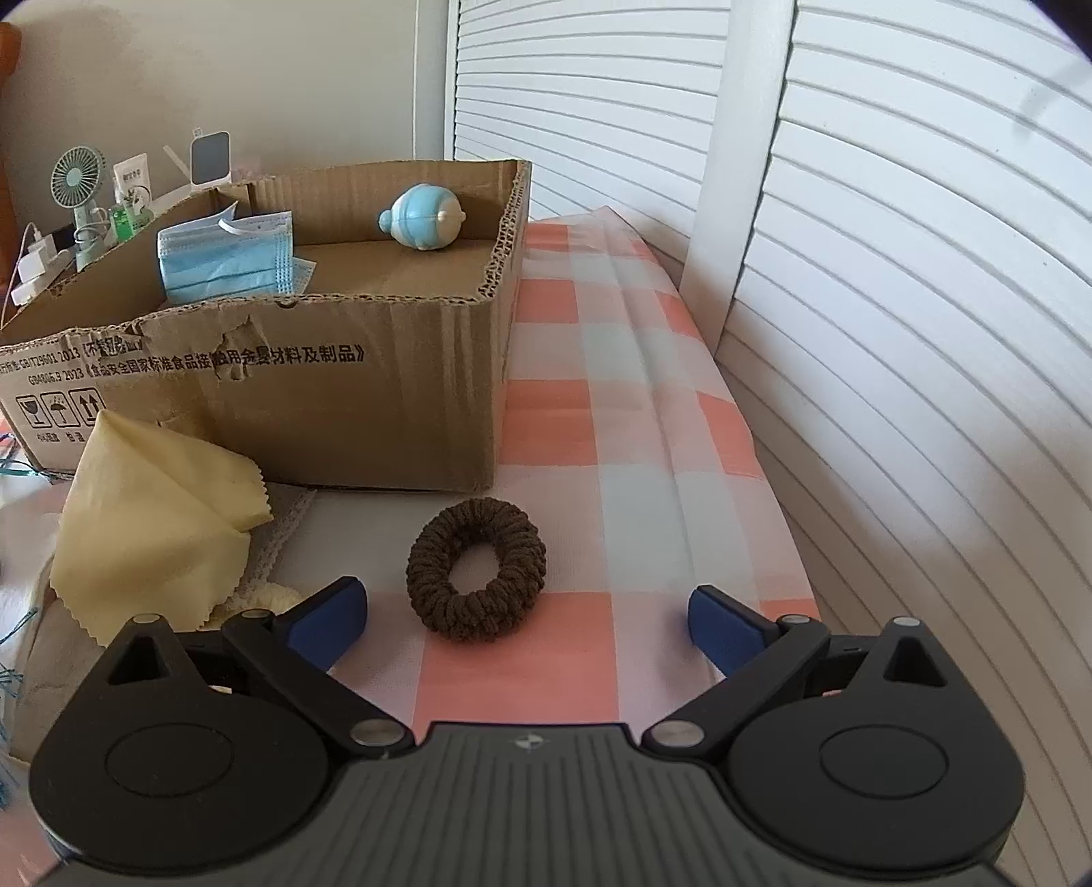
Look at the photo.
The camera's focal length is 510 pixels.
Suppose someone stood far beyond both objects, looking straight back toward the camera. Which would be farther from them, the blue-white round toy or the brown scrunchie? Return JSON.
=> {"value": "the brown scrunchie"}
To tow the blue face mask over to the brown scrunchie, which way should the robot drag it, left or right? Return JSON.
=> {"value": "right"}
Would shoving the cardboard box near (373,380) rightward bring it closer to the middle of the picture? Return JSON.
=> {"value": "yes"}
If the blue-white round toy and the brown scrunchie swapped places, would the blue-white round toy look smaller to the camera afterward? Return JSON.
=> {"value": "no"}
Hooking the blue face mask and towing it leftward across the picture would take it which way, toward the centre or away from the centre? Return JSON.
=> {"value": "away from the centre"}
